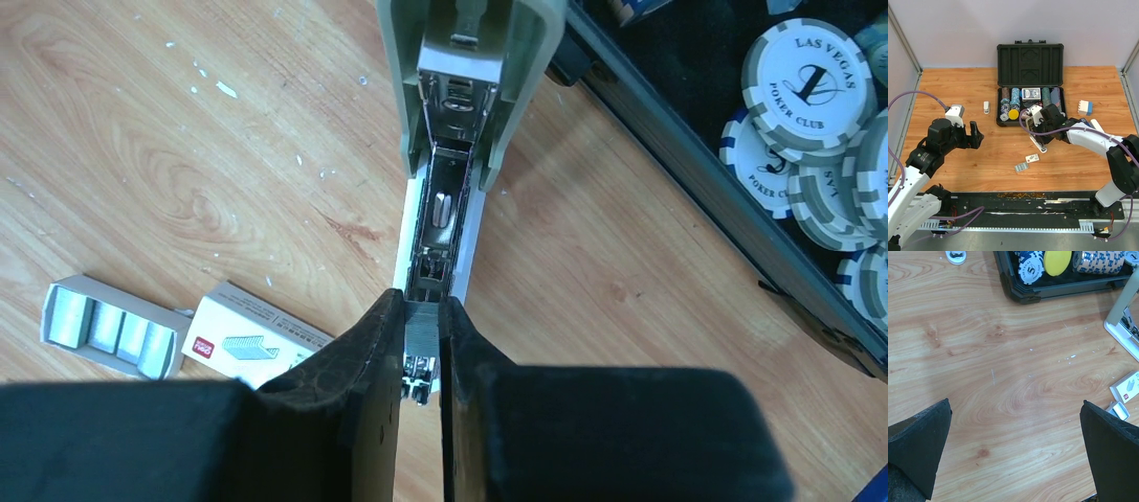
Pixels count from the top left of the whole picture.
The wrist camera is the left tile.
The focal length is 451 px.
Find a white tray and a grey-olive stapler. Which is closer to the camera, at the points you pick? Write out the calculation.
White tray: at (110, 326), depth ≈ 19.5 cm
Grey-olive stapler: at (470, 73), depth ≈ 6.9 cm
Depths: 6.9 < 19.5
Answer: grey-olive stapler
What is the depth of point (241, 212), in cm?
18.6
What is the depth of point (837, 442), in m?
0.20
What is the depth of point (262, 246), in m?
0.19
